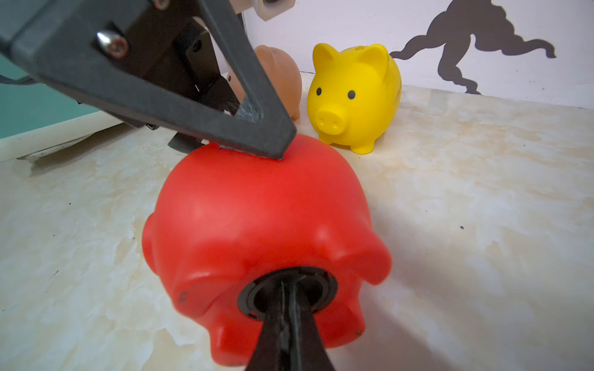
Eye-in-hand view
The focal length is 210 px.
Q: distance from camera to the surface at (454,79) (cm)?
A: 39.1 cm
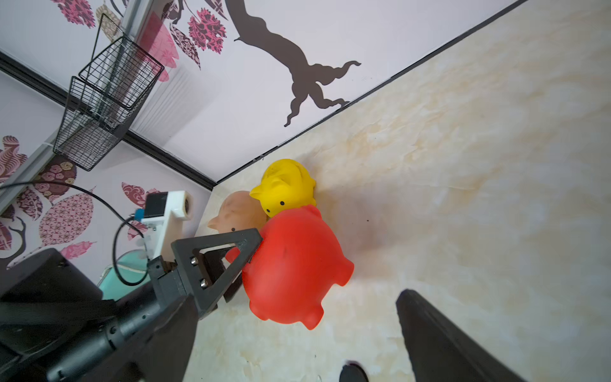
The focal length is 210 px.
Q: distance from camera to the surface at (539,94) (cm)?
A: 26.1 cm
